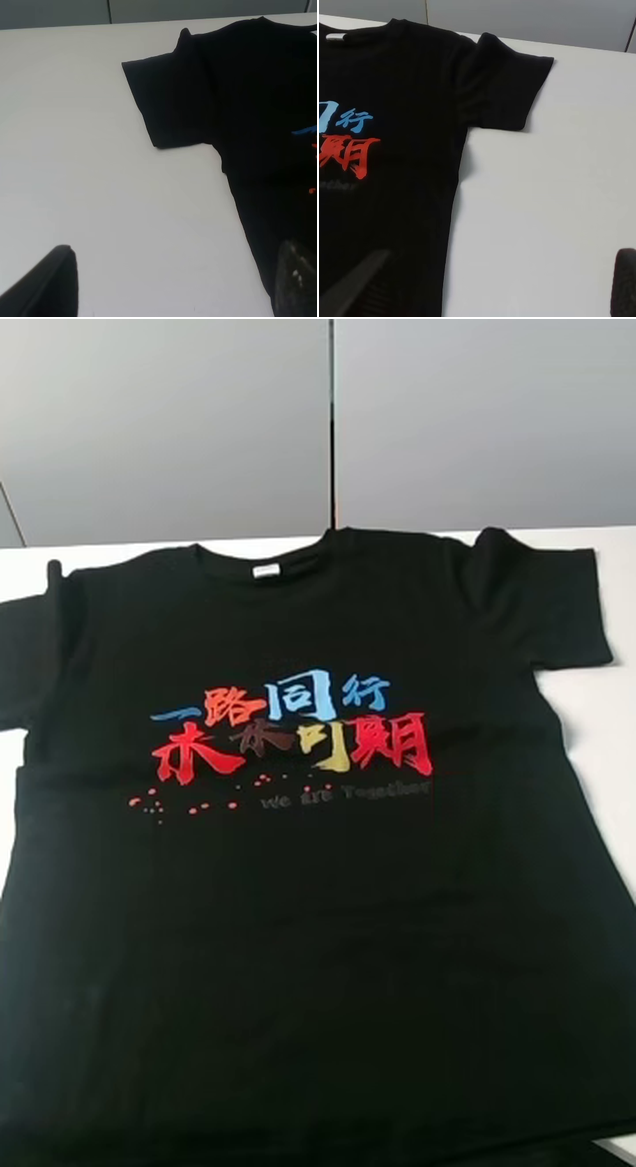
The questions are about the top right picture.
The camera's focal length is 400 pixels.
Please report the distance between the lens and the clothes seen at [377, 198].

43.8 centimetres

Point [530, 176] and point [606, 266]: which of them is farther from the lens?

Point [530, 176]

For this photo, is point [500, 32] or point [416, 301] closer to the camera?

Point [416, 301]

